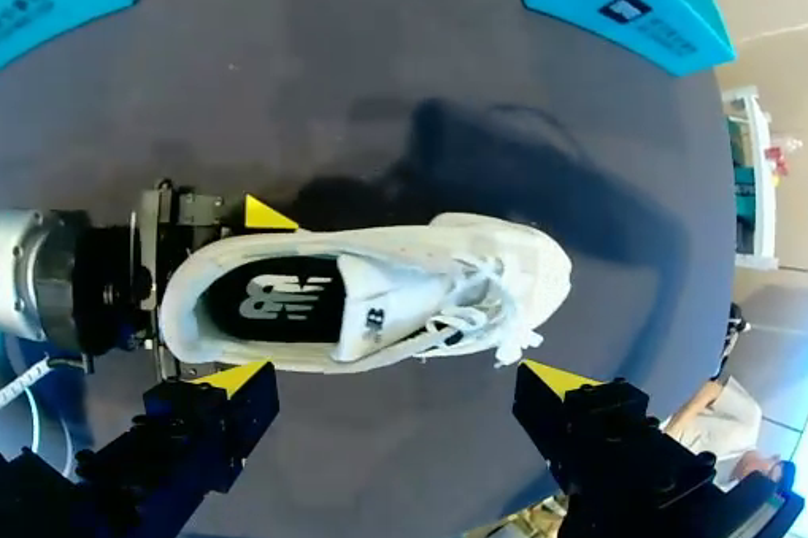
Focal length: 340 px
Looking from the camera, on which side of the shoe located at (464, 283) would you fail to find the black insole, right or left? right
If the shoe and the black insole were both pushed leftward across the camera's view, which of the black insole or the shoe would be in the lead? the black insole
